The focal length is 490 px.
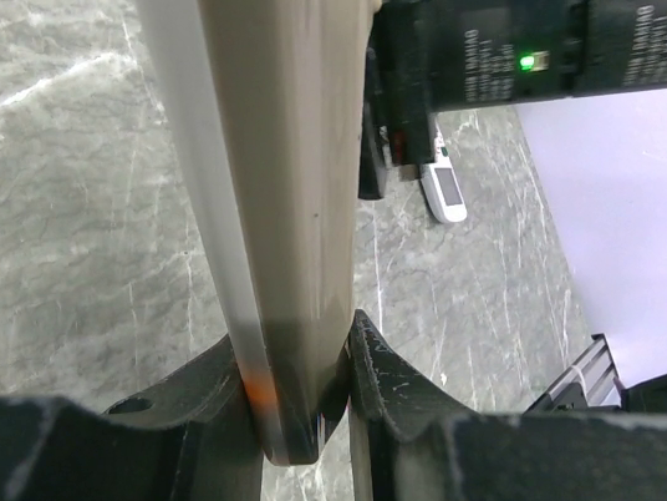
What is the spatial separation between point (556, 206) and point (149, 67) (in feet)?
2.179

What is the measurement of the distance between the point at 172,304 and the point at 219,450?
18.0 centimetres

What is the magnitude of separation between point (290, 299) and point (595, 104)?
2.553 feet

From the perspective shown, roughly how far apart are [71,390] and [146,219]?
8.7 centimetres

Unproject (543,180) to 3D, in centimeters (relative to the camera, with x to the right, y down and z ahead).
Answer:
(33.0, -11.1, 76.7)

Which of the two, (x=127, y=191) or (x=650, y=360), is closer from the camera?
(x=127, y=191)

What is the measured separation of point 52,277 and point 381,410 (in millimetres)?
181

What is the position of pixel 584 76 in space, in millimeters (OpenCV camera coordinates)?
(92, -64, 179)

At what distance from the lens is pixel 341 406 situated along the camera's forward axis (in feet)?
0.385

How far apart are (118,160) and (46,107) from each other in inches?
1.48

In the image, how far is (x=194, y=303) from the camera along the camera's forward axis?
249mm

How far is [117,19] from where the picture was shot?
0.869ft

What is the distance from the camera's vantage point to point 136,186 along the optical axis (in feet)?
0.802

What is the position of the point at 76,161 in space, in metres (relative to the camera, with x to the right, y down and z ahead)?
(-0.119, -0.041, 0.225)

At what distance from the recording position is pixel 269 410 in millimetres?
93

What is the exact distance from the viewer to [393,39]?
0.173 m

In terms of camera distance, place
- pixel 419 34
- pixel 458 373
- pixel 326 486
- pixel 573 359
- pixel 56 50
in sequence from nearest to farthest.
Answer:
1. pixel 419 34
2. pixel 56 50
3. pixel 326 486
4. pixel 458 373
5. pixel 573 359

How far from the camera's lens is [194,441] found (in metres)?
0.058

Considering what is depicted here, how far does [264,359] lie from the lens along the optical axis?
0.080 meters

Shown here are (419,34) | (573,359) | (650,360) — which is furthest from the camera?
(650,360)

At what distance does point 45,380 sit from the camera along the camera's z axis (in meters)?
0.190

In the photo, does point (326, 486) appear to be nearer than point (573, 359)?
Yes

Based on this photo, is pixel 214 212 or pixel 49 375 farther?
pixel 49 375
